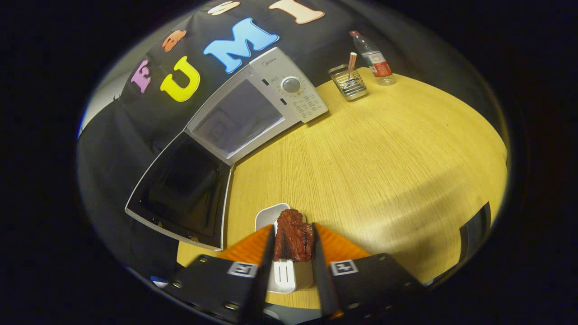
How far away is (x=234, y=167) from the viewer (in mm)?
493

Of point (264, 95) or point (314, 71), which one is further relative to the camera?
point (314, 71)

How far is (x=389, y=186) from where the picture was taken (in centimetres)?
17.8

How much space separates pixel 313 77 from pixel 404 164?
2.015ft

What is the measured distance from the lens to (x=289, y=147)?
0.377 metres

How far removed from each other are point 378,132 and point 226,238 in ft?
1.437

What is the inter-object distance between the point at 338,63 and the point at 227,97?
0.539 meters

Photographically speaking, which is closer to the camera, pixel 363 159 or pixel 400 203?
pixel 400 203

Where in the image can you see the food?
(294, 236)

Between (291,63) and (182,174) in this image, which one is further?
(182,174)

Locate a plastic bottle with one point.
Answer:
(374, 58)

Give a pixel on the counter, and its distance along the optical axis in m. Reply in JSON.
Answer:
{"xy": [384, 158], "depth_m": 0.207}

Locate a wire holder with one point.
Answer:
(349, 83)

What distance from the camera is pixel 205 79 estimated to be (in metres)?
0.558

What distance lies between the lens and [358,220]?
0.178 m

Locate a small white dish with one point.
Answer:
(271, 215)

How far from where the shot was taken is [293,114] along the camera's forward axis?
0.357m

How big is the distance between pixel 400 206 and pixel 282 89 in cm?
33.8

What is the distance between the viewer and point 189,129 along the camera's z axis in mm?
365

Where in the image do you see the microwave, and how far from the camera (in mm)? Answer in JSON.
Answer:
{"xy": [253, 111], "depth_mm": 356}

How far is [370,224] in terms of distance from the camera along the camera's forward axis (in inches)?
6.46

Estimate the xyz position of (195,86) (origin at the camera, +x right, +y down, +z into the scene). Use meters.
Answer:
(-0.555, -0.534, 0.572)

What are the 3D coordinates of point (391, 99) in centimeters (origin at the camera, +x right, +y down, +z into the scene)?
(24.1, -19.1, 26.3)
